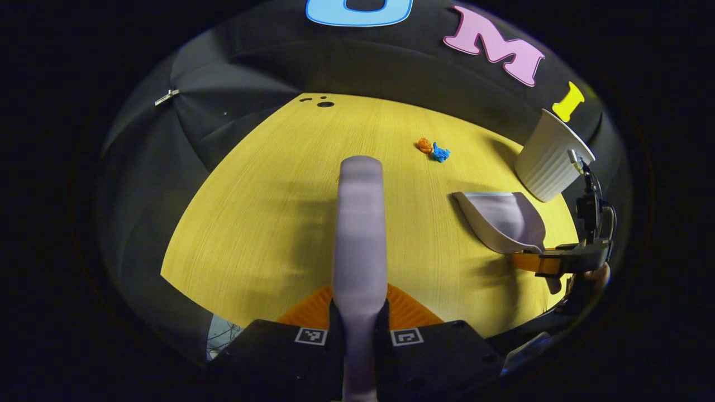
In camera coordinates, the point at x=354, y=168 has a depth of 137 mm.
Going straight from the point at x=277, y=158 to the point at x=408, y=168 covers 248 mm.
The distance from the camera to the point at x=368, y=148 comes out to 345 mm.
